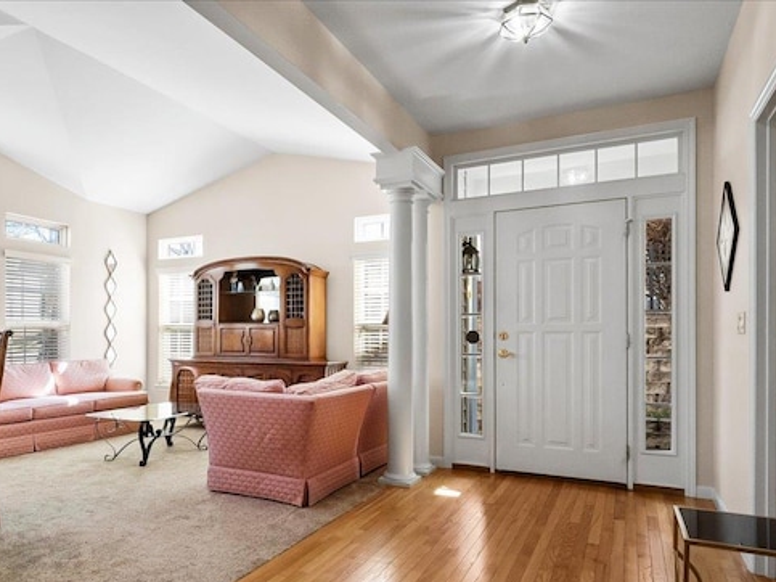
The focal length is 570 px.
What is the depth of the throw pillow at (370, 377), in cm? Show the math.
Opposite edges: (358, 377), (387, 375)
Real span ≈ 24.3 cm
Apparent span = √((387 − 358)² + (377 − 375)²) = 29 px
Depth = focal length × real span / apparent span = 570 × 24.3 / 29 = 477.6 cm
